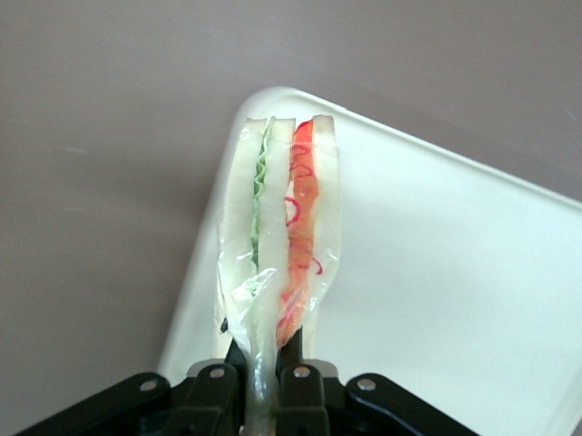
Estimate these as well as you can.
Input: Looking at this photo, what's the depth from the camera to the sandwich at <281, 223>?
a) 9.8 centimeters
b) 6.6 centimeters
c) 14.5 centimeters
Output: c
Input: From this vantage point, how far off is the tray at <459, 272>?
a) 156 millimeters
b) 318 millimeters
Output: b
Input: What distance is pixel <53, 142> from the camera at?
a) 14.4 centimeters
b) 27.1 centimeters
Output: b
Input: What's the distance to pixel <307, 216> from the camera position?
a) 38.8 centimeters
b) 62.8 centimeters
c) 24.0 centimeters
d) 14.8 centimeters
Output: d
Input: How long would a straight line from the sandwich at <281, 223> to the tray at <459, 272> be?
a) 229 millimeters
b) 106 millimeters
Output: a
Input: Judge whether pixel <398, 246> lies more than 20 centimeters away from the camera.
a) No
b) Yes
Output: b
